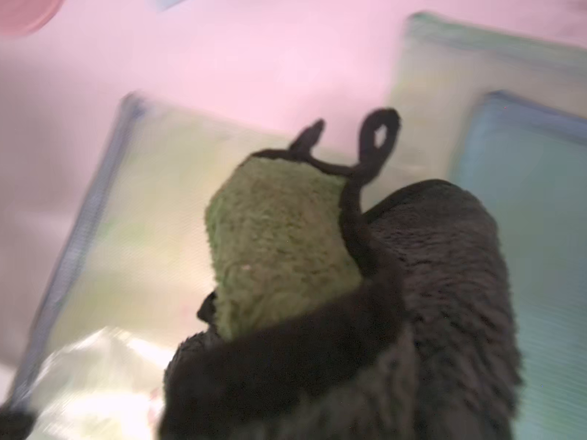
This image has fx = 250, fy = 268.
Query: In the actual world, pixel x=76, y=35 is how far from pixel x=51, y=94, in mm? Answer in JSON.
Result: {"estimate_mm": 51}
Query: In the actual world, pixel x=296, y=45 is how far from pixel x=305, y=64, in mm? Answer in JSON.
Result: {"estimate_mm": 17}
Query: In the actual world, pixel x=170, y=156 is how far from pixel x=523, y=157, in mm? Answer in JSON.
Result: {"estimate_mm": 263}
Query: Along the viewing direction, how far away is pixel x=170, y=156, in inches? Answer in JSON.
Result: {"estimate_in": 7.3}
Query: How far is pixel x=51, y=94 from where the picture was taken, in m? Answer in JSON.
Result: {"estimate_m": 0.187}
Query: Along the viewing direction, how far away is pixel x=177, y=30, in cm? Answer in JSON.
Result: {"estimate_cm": 19.4}
